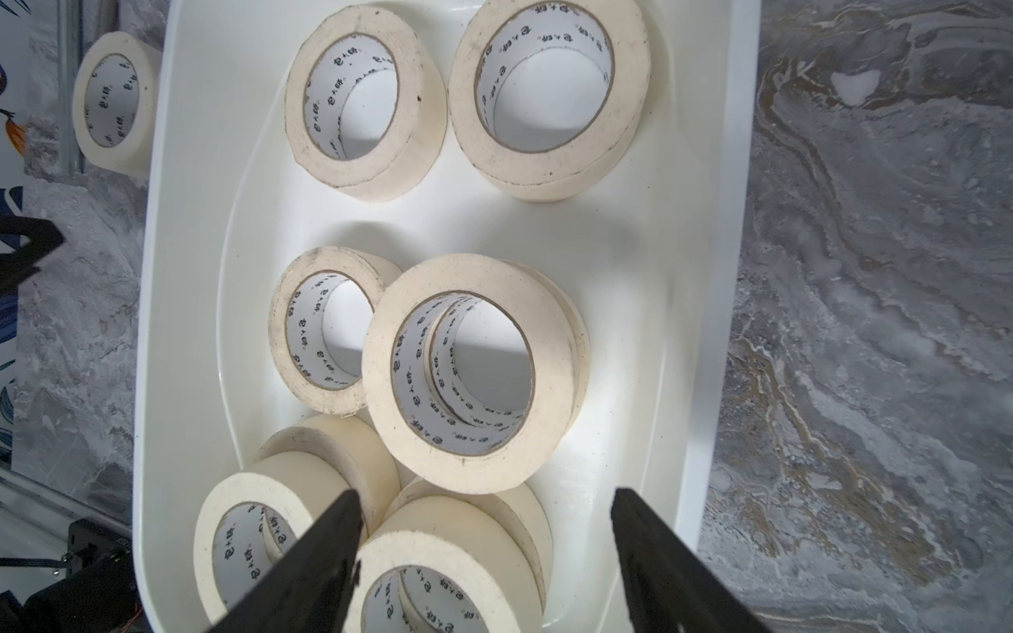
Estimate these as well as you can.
### Not the length, the width: how wide is the art tape located at column 472, row 447?
12.0 cm

### Guess how far the tape roll located at column 364, row 42 is from the lens.
25.1 cm

### what's the real distance the art tape located at column 472, row 447 to the tape roll located at column 364, row 42
26.5 cm

### the depth at the art tape located at column 472, row 447?
19.1 cm

